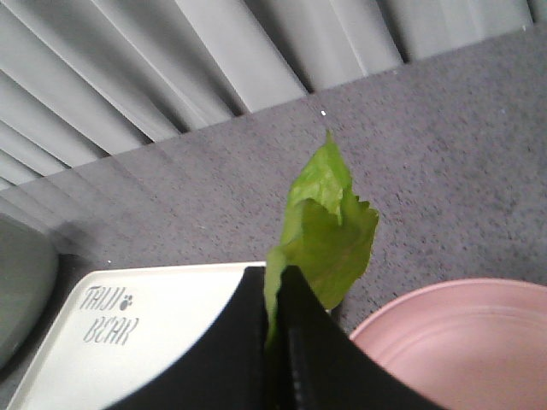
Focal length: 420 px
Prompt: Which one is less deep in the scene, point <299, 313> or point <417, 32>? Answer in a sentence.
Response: That would be point <299, 313>.

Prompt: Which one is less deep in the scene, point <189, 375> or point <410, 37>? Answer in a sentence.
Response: That would be point <189, 375>.

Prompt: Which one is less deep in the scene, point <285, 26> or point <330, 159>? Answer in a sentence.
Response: That would be point <330, 159>.

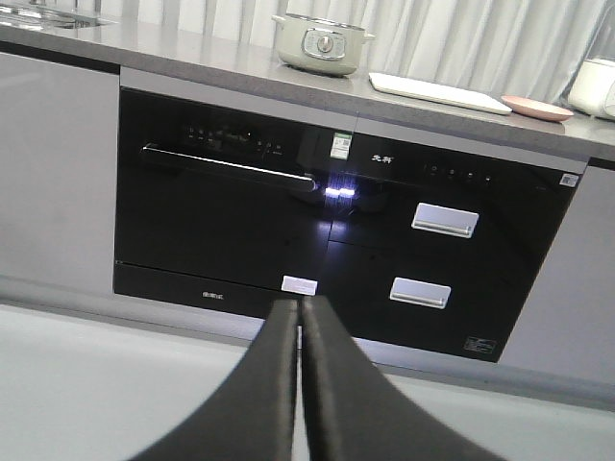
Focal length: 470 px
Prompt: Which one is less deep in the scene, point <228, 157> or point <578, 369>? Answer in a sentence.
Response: That would be point <228, 157>.

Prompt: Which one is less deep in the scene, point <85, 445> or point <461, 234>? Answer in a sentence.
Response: That would be point <85, 445>.

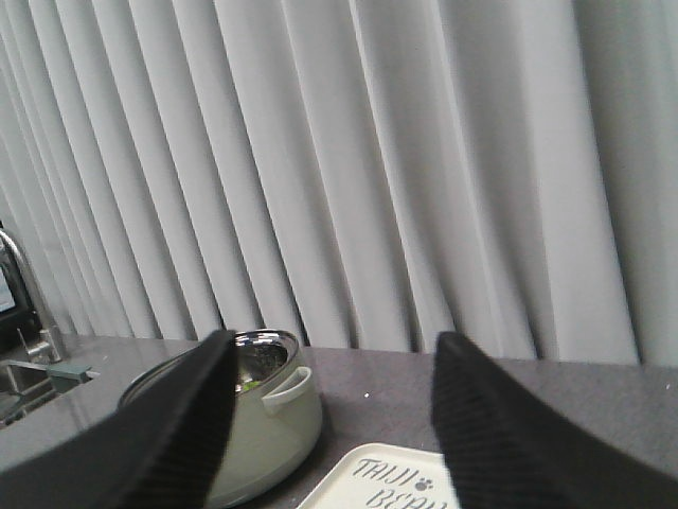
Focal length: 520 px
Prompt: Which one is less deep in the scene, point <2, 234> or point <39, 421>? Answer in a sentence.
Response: That would be point <39, 421>.

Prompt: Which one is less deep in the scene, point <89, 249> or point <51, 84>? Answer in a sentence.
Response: That would be point <51, 84>.

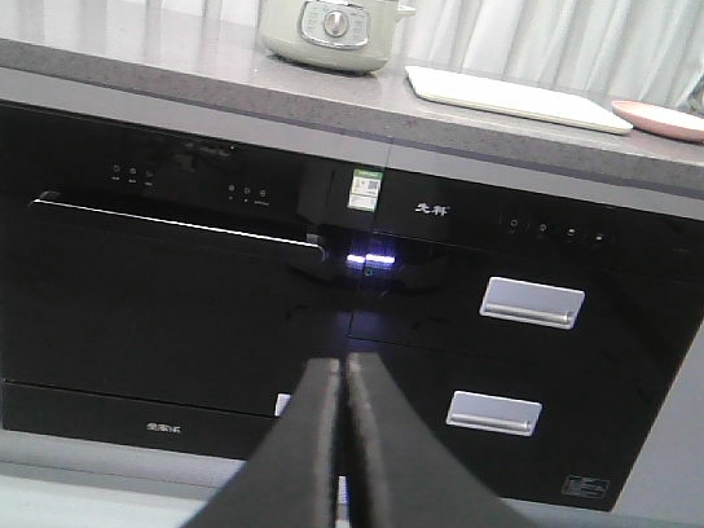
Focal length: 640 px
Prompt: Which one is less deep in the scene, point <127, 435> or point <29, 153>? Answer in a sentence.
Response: That would be point <29, 153>.

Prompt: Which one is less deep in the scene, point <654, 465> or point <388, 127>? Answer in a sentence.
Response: That would be point <388, 127>.

